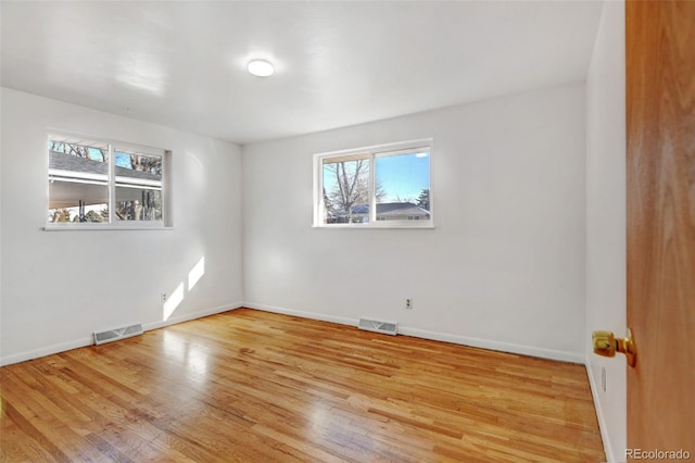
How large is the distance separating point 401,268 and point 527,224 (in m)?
1.35

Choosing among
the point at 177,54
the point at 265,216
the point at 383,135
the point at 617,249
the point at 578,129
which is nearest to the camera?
the point at 617,249

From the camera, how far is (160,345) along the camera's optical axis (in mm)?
3492

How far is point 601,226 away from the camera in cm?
201

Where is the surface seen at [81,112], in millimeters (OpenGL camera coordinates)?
(-2728, 1222, -3441)

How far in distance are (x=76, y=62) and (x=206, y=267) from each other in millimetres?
2805

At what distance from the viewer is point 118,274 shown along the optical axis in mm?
3725

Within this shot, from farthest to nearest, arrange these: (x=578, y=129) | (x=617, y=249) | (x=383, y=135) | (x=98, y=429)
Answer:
1. (x=383, y=135)
2. (x=578, y=129)
3. (x=98, y=429)
4. (x=617, y=249)

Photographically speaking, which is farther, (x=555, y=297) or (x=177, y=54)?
(x=555, y=297)

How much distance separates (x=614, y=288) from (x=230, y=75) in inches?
117

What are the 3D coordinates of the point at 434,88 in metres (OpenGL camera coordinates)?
(0.79, 1.29, -3.04)

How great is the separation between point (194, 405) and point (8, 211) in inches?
98.1

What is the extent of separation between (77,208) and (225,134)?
6.22ft

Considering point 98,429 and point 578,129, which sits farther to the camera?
point 578,129

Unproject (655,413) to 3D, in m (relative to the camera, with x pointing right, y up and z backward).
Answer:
(0.51, -0.30, -0.56)

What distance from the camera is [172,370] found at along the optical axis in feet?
9.40

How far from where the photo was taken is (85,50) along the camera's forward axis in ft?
7.74

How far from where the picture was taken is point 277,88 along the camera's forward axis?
3025 mm

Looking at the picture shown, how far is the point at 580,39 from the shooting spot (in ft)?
7.44

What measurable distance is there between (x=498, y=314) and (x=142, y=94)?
399 centimetres

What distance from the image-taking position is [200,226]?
460cm

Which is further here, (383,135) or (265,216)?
(265,216)

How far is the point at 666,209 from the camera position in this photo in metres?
0.52
